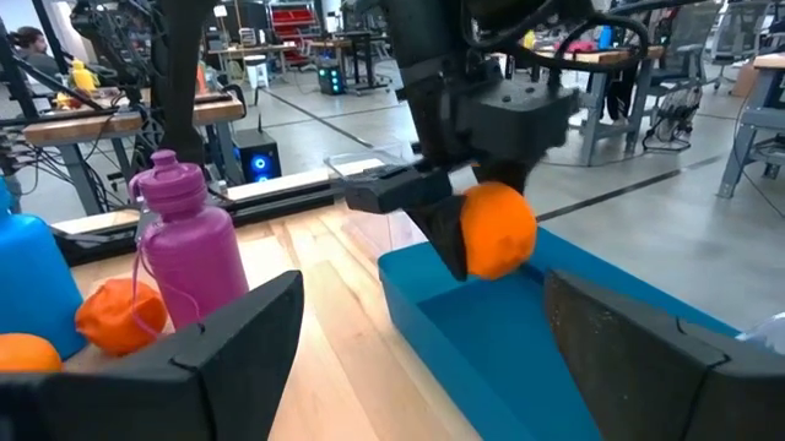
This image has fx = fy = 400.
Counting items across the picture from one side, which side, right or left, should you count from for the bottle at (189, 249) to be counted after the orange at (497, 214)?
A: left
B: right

B

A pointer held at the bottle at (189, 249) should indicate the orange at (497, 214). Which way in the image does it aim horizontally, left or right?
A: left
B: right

B

